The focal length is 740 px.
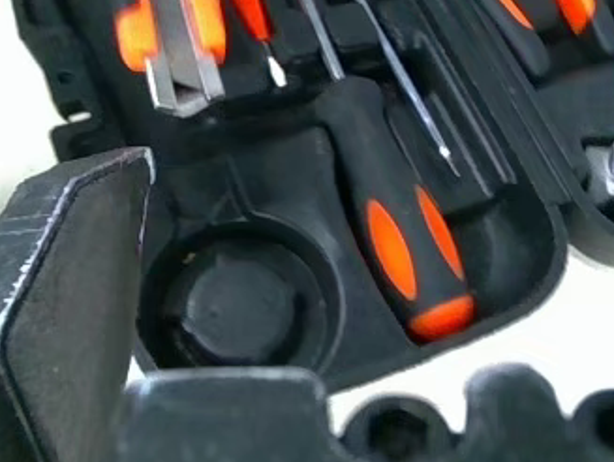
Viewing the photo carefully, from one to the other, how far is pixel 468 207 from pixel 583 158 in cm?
4.3

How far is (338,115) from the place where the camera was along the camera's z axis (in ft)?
0.801

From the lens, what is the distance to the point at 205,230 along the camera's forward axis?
0.749 feet

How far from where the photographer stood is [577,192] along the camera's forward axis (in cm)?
23.9

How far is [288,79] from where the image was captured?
0.255 meters

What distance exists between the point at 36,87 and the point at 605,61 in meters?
0.205

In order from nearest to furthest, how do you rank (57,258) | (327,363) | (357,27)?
(57,258) < (327,363) < (357,27)

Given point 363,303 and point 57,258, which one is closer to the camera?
point 57,258

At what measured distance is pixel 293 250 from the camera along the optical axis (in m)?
0.229

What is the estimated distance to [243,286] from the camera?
222 millimetres

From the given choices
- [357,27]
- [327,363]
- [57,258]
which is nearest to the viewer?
[57,258]

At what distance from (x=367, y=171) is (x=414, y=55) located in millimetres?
56

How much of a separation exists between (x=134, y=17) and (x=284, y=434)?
0.181 m

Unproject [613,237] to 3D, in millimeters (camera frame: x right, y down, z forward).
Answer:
(98, 2, 237)

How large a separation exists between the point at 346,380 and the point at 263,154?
0.244 feet

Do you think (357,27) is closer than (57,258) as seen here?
No

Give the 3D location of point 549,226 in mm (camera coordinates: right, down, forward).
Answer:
(76, -2, 233)

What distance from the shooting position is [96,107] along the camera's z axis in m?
0.231

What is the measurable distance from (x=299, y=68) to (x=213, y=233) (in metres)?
0.068

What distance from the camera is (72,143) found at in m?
0.228

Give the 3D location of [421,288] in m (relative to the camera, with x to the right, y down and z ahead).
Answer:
(0.034, 0.016, 0.222)

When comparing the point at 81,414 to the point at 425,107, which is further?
the point at 425,107

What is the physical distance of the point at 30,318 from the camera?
0.064m
